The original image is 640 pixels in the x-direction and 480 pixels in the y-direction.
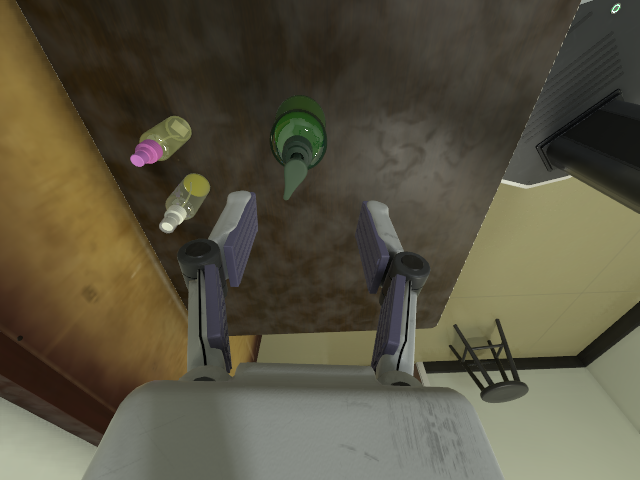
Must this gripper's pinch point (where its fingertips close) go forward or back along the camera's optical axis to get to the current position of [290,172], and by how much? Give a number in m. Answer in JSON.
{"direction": "forward", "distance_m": 0.099}

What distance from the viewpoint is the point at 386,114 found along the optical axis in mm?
353

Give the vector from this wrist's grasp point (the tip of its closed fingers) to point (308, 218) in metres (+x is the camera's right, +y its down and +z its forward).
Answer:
(-0.014, -0.031, 0.318)

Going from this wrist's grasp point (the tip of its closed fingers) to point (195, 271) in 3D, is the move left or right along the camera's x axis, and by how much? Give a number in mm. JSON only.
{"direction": "left", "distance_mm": 38}

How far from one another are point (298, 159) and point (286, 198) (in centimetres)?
4.3

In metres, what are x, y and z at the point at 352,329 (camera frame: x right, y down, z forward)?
(0.083, 0.228, 0.671)

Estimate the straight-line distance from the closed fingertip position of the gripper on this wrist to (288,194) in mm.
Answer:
124

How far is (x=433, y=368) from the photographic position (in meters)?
2.31

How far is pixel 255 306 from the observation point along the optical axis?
0.60 m

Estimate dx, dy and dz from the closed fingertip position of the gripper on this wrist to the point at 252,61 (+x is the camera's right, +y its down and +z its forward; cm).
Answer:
(-7.4, -20.5, 17.6)

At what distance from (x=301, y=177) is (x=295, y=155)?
3.0cm

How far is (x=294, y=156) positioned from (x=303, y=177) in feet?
0.09

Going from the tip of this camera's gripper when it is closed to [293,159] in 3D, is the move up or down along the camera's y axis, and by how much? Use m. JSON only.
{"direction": "up", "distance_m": 0.064}

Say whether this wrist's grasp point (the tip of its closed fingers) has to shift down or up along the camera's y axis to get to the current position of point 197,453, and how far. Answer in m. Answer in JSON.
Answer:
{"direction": "down", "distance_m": 0.041}

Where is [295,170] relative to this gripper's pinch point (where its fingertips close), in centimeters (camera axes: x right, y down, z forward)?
(-1.5, -5.6, 9.8)

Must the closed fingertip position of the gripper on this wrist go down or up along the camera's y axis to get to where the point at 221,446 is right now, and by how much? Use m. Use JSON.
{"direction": "down", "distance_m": 0.040}

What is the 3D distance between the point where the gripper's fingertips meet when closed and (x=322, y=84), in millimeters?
269

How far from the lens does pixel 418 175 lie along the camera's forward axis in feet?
1.34

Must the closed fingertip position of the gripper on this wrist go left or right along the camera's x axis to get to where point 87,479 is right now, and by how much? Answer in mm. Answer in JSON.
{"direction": "left", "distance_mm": 29}

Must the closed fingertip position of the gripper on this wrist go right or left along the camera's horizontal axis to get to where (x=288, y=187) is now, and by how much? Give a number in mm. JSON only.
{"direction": "left", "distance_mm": 23}
